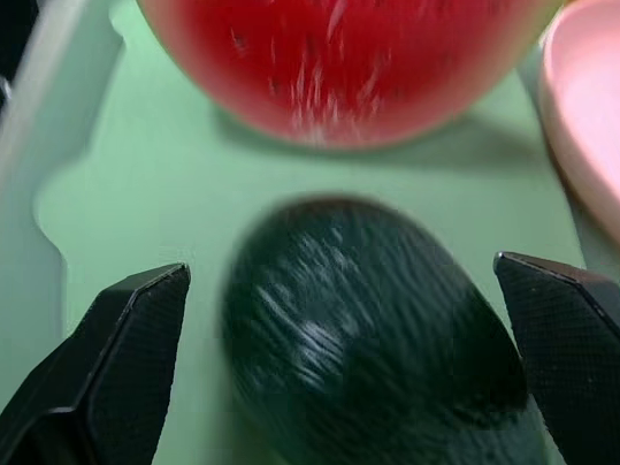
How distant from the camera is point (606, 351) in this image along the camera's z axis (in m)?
0.067

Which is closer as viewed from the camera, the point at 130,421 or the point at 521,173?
the point at 130,421

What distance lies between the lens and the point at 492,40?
138 mm

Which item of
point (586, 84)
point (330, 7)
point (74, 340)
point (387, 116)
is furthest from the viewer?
point (586, 84)

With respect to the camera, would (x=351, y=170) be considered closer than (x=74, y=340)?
No

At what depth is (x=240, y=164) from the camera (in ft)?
0.522

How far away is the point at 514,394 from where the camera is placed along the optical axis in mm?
86

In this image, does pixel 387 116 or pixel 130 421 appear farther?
pixel 387 116

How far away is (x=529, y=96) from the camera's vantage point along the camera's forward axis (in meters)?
0.189

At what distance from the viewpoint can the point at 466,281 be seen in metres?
0.098

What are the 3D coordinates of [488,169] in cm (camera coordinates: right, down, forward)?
(6.5, -2.3, 16.7)

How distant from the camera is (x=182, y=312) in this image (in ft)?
0.306

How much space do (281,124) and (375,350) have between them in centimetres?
9.8

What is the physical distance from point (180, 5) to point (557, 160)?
141mm

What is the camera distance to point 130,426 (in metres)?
0.067

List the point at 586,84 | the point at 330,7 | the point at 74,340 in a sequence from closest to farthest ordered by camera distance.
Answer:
the point at 74,340, the point at 330,7, the point at 586,84

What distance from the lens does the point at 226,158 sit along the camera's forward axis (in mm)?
160

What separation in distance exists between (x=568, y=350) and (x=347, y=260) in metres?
0.042

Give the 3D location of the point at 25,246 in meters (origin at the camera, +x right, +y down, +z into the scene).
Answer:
(-0.084, 0.004, 0.131)

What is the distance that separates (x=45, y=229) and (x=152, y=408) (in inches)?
3.36

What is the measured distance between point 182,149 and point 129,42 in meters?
0.065

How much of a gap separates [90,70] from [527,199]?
17.0 centimetres

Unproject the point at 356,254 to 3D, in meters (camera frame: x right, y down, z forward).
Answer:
(0.009, 0.005, 0.093)
